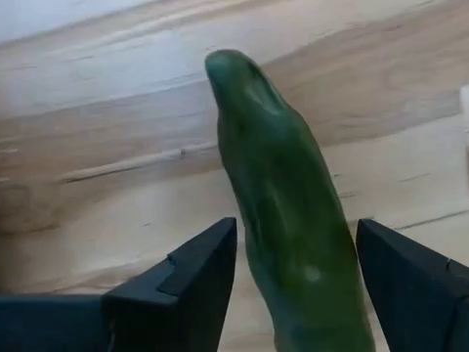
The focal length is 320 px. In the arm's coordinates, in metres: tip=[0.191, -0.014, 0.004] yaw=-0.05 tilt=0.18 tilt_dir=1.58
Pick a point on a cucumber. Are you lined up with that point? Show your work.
Cucumber: at (286, 211)
Going straight down, the gripper lands at: (303, 234)
Offset right in the image ≈ -0.005 m
Offset up in the image ≈ 0.009 m
Image right, in the arm's axes = (cos(yaw), sin(yaw)) = (cos(-0.05), sin(-0.05)) = (0.999, -0.050)
Image up, in the arm's axes = (-sin(yaw), cos(yaw)) = (0.050, 0.999)
Move = offset right * image right + offset up * image up = -0.005 * (0.999, -0.050) + 0.009 * (0.050, 0.999) = (-0.005, 0.009) m
Target = tip + move = (0.191, -0.014) + (-0.005, 0.009) = (0.186, -0.005) m
Length of the move = sqrt((-0.005)^2 + 0.009^2) = 0.010 m
Lined up (within 0.02 m)? 0.010 < 0.02, so yes
